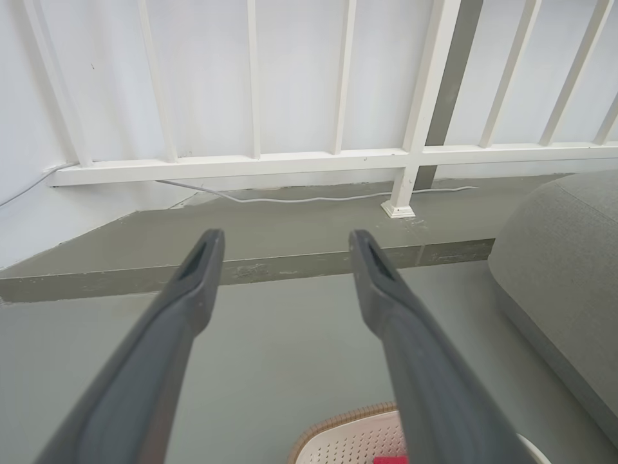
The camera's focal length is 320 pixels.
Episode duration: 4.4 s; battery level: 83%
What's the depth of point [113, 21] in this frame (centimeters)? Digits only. 61.5
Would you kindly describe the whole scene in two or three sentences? A gripper's two grey fingers reach over a smooth grey floor, with a light perforated basket holding something red below them. Behind is a raised grey ledge with a white metal railing and a thin cable in front of a white wall. A grey rounded object, which may be part of a sofa, stands on the right.
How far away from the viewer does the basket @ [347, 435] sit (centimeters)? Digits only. 41.7
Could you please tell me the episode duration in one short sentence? The episode duration is 4.4 s.
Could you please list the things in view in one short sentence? In view are a white railing, a white wall, a thin cable, a grey floor with a raised ledge, a grey rounded object, a perforated basket with something red in it, and two gripper fingers.
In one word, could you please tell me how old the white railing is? Unknown
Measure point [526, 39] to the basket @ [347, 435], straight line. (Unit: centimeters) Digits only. 85.4
